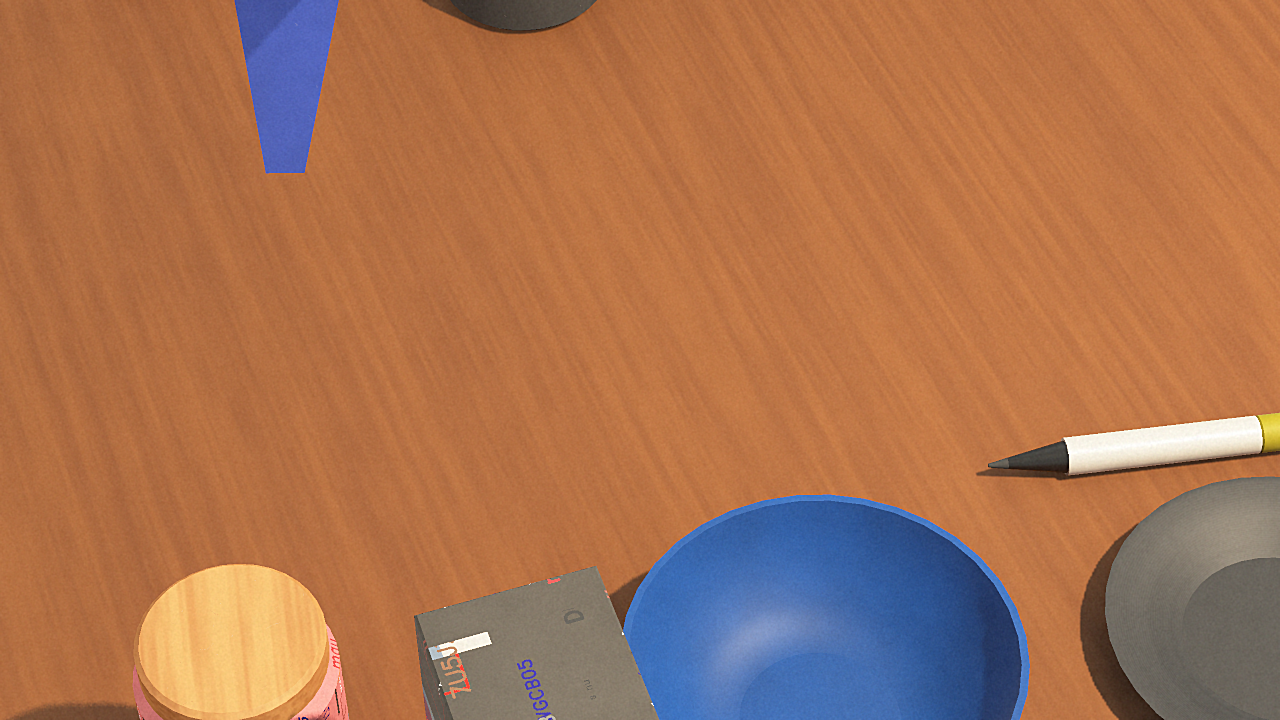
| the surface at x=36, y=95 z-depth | 133.2 centimeters |
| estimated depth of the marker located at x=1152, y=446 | 116.7 centimeters |
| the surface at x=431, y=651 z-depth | 91.1 centimeters |
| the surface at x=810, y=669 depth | 110.8 centimeters |
